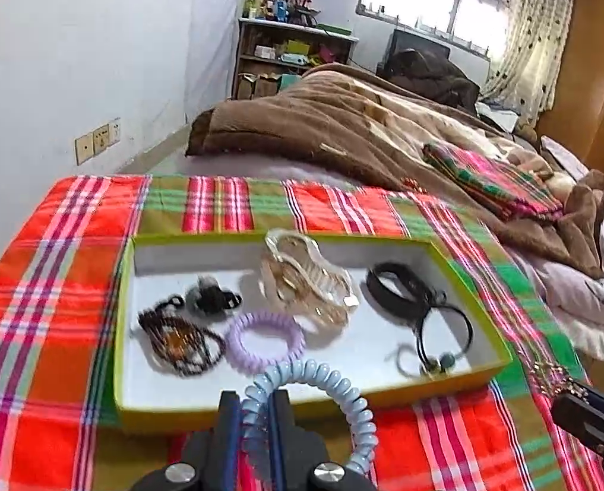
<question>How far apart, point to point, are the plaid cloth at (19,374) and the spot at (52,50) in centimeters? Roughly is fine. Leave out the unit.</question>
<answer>96</answer>
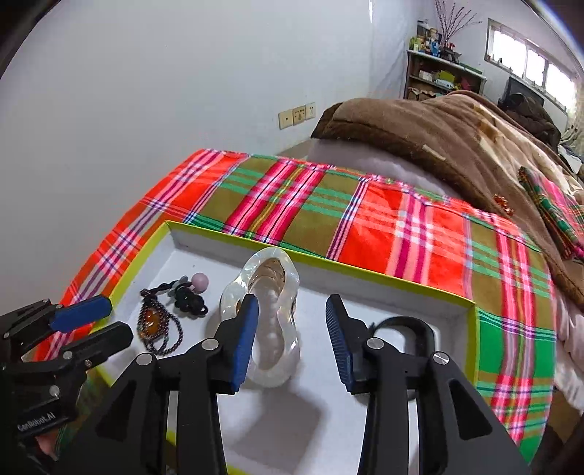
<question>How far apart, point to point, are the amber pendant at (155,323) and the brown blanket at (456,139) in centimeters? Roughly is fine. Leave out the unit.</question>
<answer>52</answer>
